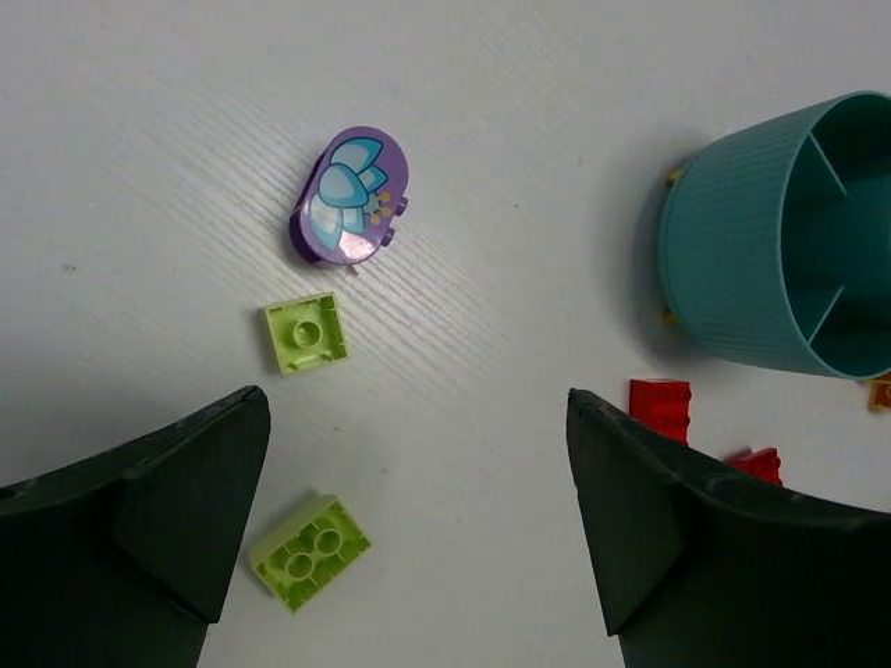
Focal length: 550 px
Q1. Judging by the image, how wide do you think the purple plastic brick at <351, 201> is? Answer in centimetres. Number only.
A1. 3.9

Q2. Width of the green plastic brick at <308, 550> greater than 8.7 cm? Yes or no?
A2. No

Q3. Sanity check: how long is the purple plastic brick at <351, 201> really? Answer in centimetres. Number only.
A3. 6.6

